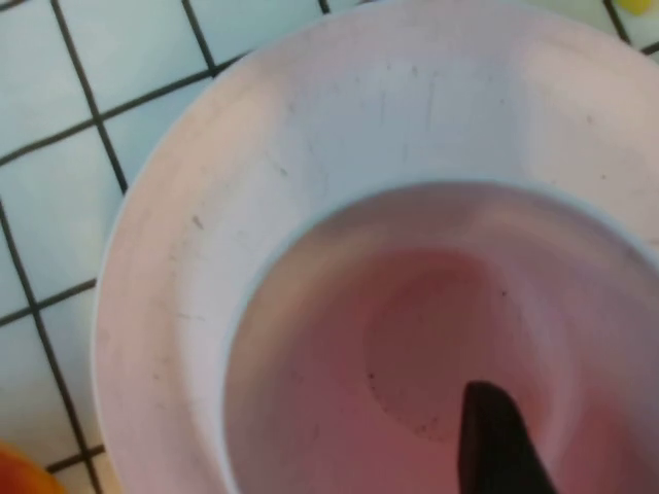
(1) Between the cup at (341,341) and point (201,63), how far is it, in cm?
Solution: Taking depth into account, point (201,63) and the cup at (341,341) are 10.8 centimeters apart.
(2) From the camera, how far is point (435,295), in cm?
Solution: In camera coordinates, point (435,295) has a depth of 20.1 centimeters.
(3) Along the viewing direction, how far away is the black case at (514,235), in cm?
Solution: No black case in view, so I can't say.
